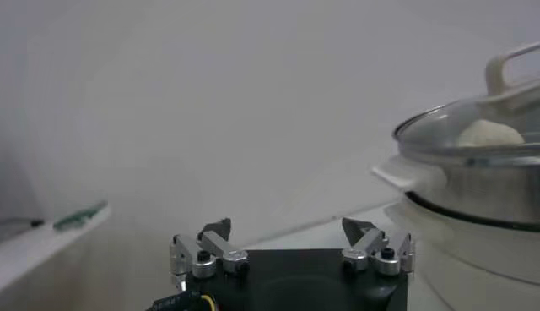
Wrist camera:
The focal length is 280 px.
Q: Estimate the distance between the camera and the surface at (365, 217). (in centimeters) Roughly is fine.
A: 62 centimetres
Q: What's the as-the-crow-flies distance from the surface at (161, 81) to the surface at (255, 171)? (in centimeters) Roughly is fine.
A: 28 centimetres
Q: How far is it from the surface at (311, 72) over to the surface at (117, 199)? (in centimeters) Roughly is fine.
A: 53 centimetres
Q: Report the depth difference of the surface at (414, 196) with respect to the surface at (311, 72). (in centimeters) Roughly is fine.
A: -28 centimetres
